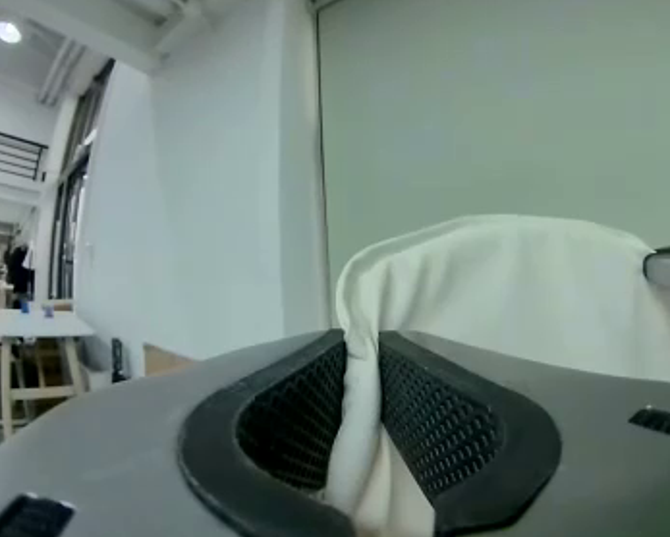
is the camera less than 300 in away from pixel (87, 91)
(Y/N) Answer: Y
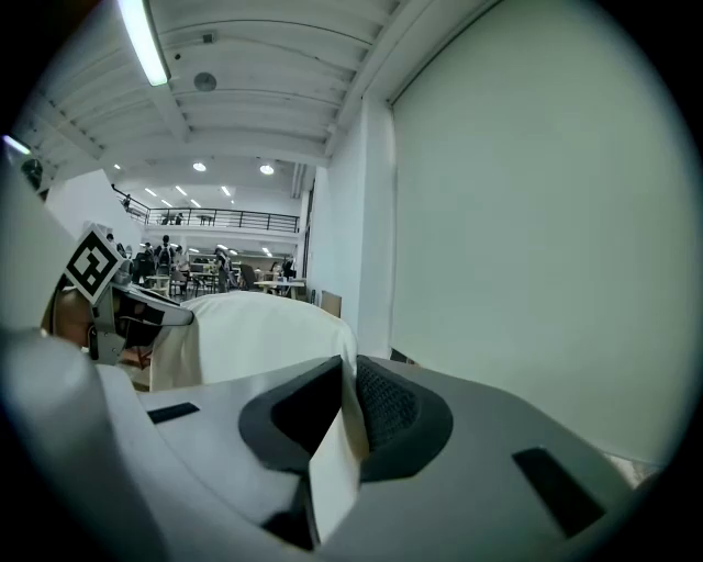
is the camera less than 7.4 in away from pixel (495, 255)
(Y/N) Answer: N
